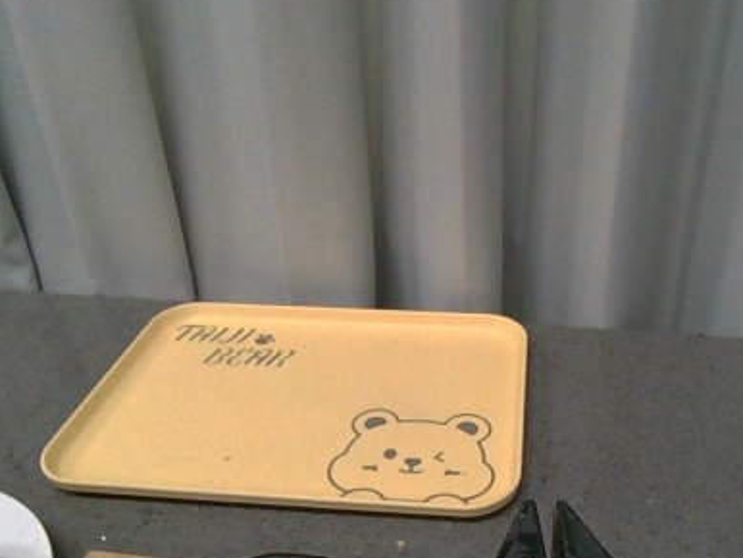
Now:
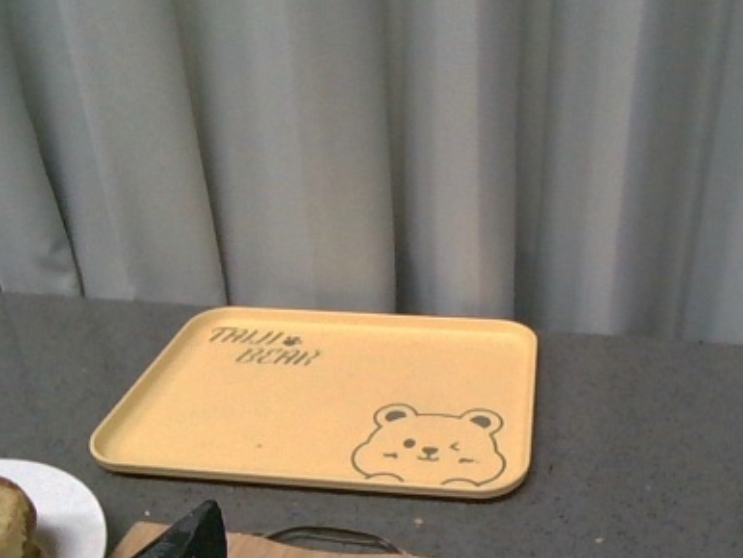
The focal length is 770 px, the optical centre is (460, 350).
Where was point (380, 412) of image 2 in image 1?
[358, 419]
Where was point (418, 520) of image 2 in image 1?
[400, 542]
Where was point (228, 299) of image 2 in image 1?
[196, 293]
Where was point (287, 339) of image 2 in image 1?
[259, 337]
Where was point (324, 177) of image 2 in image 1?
[295, 163]
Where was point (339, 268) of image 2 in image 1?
[314, 260]
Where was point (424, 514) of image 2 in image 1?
[407, 535]
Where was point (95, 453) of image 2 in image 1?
[46, 470]
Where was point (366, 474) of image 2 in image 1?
[343, 490]
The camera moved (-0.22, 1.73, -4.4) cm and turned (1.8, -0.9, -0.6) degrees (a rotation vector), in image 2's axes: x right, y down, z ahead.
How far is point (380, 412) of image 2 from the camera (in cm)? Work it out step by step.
Match in image 1: (358, 419)
Lens distortion: small
Without the rotation = (358, 419) rotated by (-1.8, 0.9, 0.6) degrees = (369, 442)
Parallax in y = 442 - 412 = 30 px
Pixels from centre = 442 - 350 = 92 px
Depth = (focal length · move down - pixels from centre · move ahead) / parallax = (770 · 1.73 - 92 · (-4.4)) / 30 = (1332.1 - (-404.8)) / 30 = 1736.9 / 30 = 57.9 cm
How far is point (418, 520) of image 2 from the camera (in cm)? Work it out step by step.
Match in image 1: (400, 542)
Lens distortion: small
Without the rotation = (400, 542) rotated by (-1.8, 0.9, 0.6) degrees = (410, 567)
Parallax in y = 567 - 520 = 47 px
Pixels from centre = 567 - 350 = 217 px
Depth = (focal length · move down - pixels from centre · move ahead) / parallax = (770 · 1.73 - 217 · (-4.4)) / 47 = (1332.1 - (-954.8)) / 47 = 2286.9 / 47 = 48.7 cm
